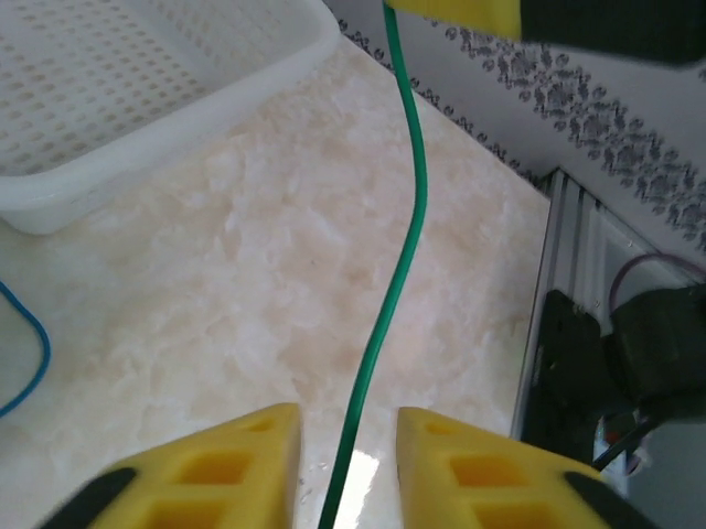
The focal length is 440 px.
Lining the jaws up with the white perforated basket at 116,85 requires a translation of 0.173m left and 0.054m up.
The white perforated basket at 116,85 is at a depth of 0.319m.
